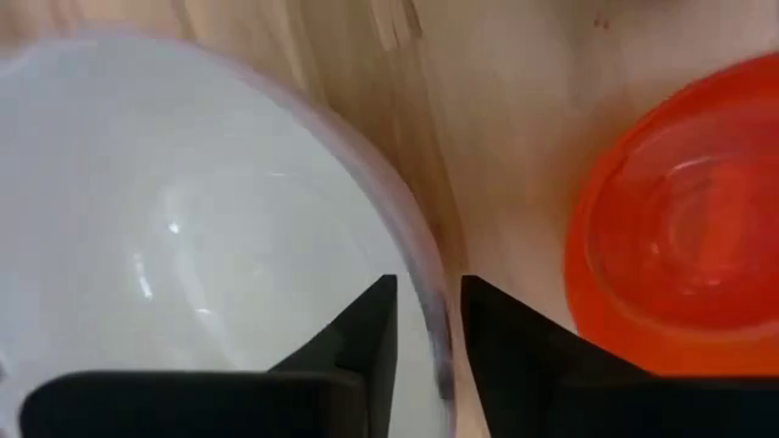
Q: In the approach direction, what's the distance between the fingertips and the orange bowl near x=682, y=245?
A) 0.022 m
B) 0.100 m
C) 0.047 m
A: C)
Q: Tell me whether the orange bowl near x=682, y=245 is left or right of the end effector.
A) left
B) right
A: B)
